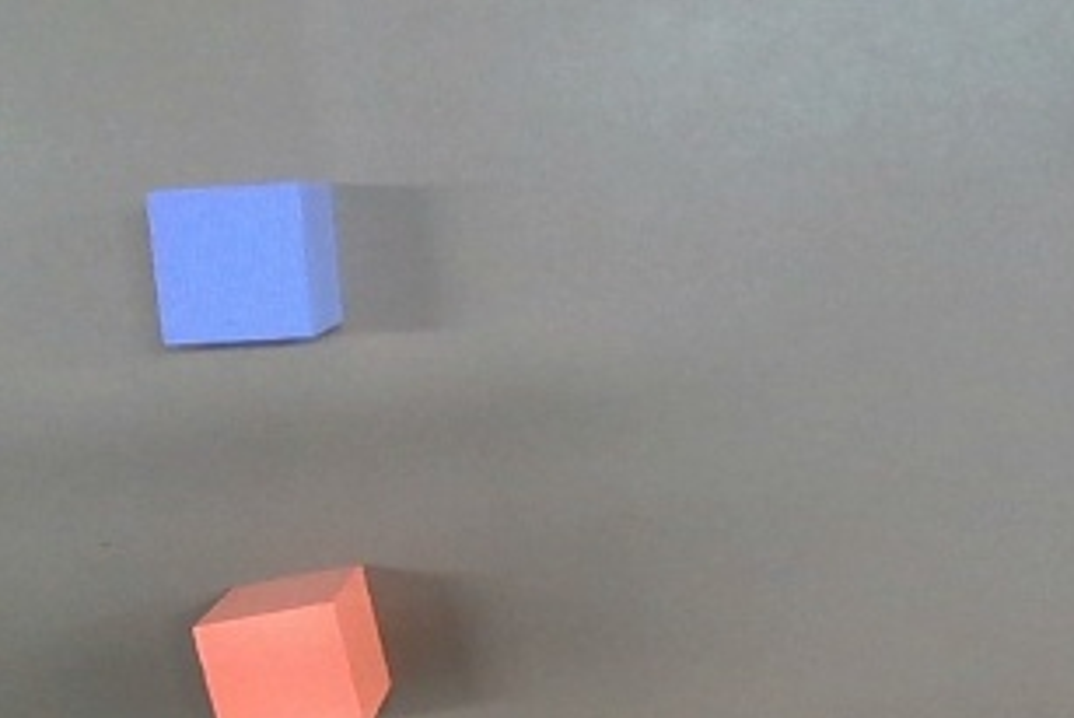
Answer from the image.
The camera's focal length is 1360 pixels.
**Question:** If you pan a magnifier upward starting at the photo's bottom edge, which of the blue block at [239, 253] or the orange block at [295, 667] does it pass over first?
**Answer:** the orange block

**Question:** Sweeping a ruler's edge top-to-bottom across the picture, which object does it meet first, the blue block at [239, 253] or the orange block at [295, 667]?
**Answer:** the blue block

